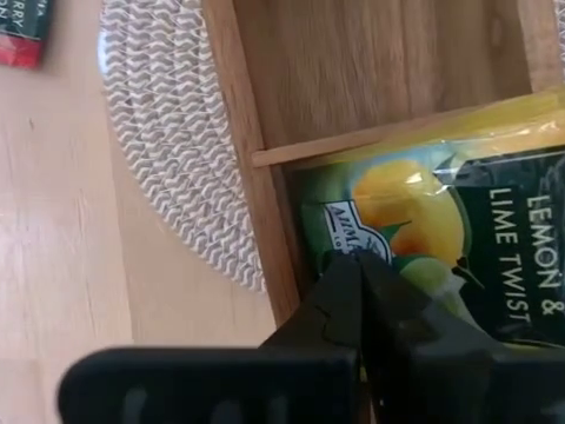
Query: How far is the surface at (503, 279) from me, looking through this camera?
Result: Its depth is about 8.3 cm.
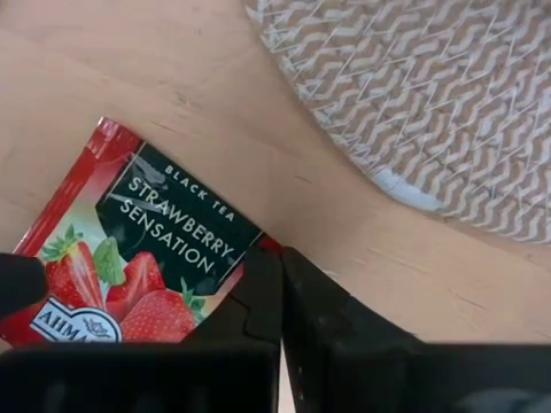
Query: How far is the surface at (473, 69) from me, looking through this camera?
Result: Its depth is about 8.9 cm.
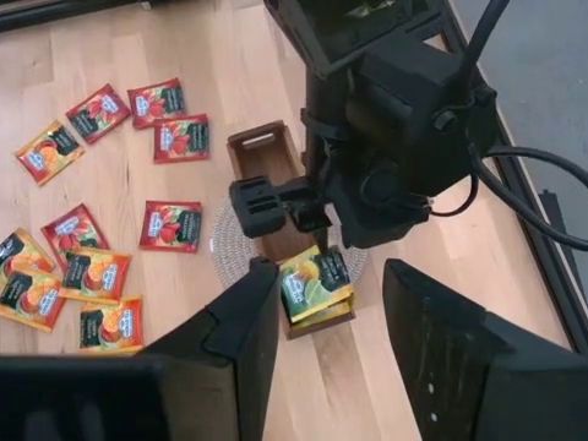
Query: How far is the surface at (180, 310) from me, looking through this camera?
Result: Its depth is about 48.6 cm.
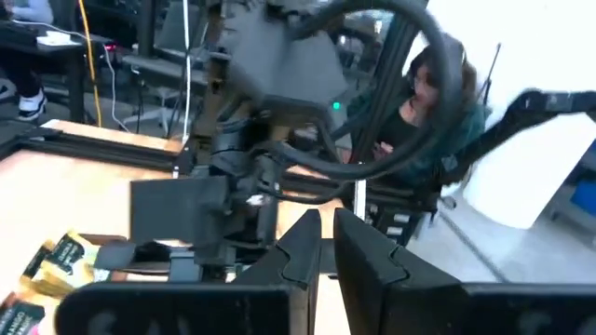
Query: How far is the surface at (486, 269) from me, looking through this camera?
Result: Its depth is about 220.9 cm.
